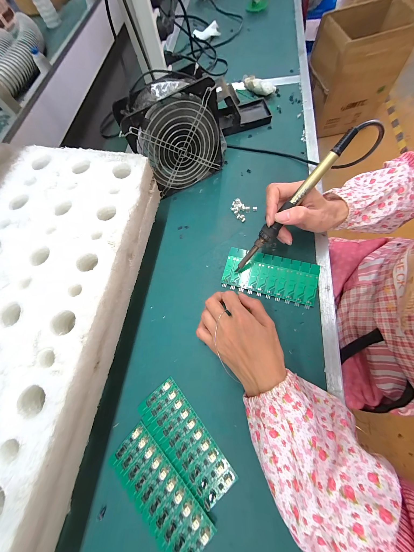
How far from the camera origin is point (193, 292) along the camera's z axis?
1.040 feet

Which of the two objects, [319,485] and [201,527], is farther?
[201,527]

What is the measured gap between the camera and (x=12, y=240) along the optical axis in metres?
0.228

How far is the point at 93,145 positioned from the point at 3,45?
15.26 inches

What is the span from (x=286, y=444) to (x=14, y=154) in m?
0.506

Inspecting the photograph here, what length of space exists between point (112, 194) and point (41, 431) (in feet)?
0.852

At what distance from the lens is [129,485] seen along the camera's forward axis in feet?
0.760

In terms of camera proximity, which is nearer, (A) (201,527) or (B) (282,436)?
(B) (282,436)

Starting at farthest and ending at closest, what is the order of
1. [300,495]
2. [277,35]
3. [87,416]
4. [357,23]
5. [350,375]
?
[357,23]
[277,35]
[350,375]
[87,416]
[300,495]

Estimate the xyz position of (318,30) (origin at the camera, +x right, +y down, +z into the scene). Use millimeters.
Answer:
(699, -1536, 1165)

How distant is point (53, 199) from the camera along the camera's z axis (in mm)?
249

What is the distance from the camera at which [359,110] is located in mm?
1233

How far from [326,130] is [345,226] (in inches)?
60.47

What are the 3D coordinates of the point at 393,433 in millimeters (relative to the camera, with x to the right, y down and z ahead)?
(786, 660, 784)

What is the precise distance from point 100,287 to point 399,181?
0.412 m

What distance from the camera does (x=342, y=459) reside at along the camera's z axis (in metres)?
0.161

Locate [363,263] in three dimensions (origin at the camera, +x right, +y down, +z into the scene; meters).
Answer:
(0.315, -0.025, 0.374)

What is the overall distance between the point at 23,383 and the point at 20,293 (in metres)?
0.094

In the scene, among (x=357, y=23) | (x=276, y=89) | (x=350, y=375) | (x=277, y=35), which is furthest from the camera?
(x=357, y=23)

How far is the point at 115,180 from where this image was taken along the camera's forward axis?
0.847 feet

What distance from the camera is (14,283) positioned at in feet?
0.685

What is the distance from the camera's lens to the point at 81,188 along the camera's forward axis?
0.256 meters

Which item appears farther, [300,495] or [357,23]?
[357,23]
